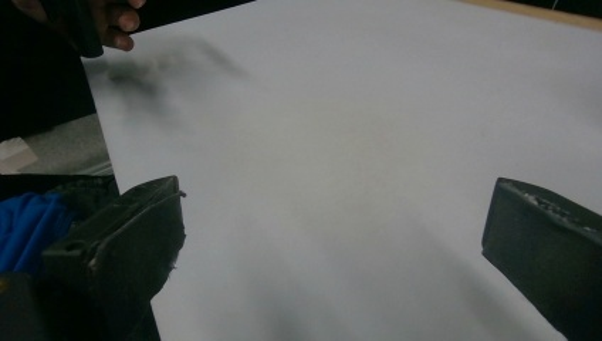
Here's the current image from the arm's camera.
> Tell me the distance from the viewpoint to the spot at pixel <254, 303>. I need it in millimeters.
About 162 millimeters.
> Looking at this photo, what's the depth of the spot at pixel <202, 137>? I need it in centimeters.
Roughly 27.2 centimeters.
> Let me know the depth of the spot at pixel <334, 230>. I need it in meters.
Looks like 0.189 meters.
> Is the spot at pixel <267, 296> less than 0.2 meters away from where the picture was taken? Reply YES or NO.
YES
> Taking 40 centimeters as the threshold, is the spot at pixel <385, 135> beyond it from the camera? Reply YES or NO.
NO
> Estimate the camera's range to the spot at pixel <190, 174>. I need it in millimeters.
Looks like 239 millimeters.
